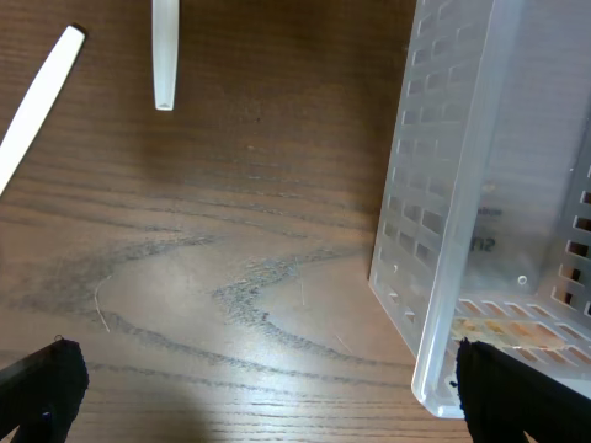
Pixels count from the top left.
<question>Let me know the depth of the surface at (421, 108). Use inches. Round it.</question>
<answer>That's 7 in.</answer>
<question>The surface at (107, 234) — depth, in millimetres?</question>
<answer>Roughly 193 mm from the viewpoint.</answer>
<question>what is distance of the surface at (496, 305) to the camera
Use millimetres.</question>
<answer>Estimated at 229 mm.</answer>
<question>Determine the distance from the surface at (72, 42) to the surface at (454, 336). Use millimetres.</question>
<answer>The distance is about 218 mm.</answer>
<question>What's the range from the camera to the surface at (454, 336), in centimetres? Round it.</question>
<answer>Estimated at 19 cm.</answer>
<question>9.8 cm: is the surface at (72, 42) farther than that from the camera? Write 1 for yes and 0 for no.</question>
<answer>1</answer>
